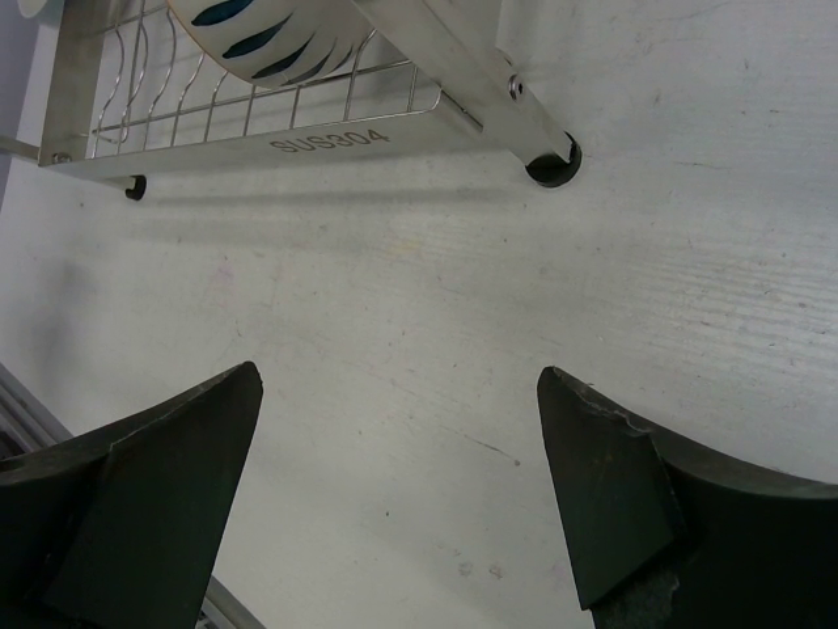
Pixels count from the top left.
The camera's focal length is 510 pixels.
tool tip to the blue-patterned bowl at <271, 42>, distance please
(Unit: cm) Digits only.
14.4
